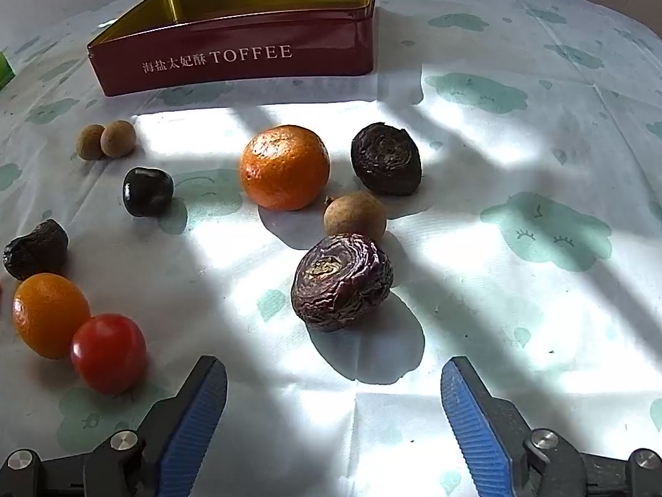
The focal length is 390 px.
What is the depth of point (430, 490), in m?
0.109
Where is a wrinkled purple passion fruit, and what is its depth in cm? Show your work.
Pixel: (340, 279)
Edges: (303, 321), (377, 244)
Apparent size = √((377 − 303)² + (321 − 244)²) = 107 px
Physical size ≈ 3.7 cm
Depth = focal length × physical size / apparent size = 390 × 3.7 / 107 = 13.5 cm
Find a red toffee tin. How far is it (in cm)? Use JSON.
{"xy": [234, 49], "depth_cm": 23.8}
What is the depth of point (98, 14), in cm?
46.7
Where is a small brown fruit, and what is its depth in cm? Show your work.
Pixel: (355, 213)
Edges: (326, 210), (386, 219)
Apparent size = √((386 − 326)² + (219 − 210)²) = 61 px
Physical size ≈ 2.5 cm
Depth = focal length × physical size / apparent size = 390 × 2.5 / 61 = 16.0 cm
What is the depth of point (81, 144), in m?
0.206
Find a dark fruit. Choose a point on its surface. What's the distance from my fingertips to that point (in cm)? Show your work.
Where the fingertips would meet: at (337, 369), depth ≈ 12.9 cm
Dark fruit: at (386, 158), depth ≈ 17.2 cm
Forward = object depth − fingertip depth = 17.2 − 12.9 = 4.3 cm
Right of the fingertips ≈ 2.3 cm
Down from the fingertips ≈ -8.4 cm
Total distance = √(forward² + right² + down²) = √(4.3² + 2.3² + (-8.4)²) = 9.7 cm
